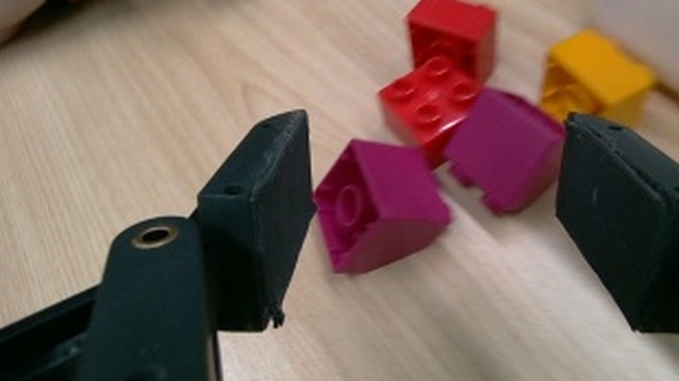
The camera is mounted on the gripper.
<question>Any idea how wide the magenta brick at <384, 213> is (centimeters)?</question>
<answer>Maybe 4.2cm.</answer>
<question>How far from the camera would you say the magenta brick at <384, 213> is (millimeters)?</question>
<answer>137mm, roughly.</answer>
